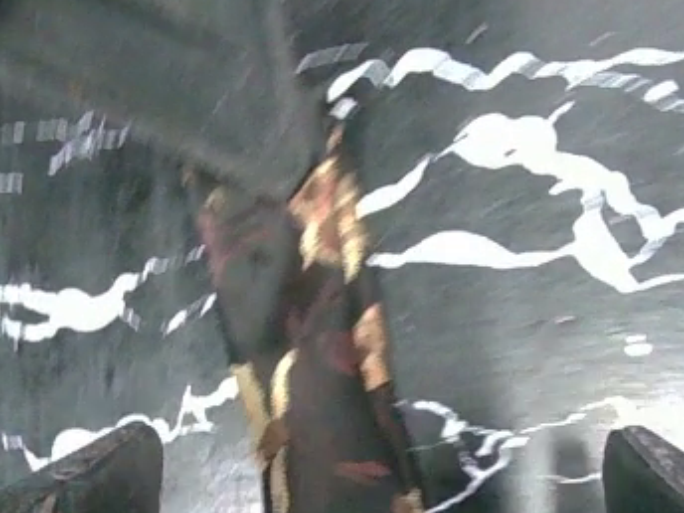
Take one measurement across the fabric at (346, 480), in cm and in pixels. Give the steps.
Physical span ≈ 3.4 cm
Endpoints: (265, 495), (414, 468)
Span in the image = √((414 − 265)² + (495 − 468)²) = 151 px
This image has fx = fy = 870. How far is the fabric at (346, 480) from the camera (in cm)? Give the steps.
Depth = focal length × physical span ÷ span in the image = 870 × 3.4 ÷ 151 = 19.6 cm
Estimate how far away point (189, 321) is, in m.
0.205
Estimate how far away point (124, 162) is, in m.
0.213
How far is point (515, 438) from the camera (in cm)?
19.3
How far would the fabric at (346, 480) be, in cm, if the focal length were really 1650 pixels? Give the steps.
Depth = focal length × physical span ÷ span in the image = 1650 × 3.4 ÷ 151 = 37.2 cm
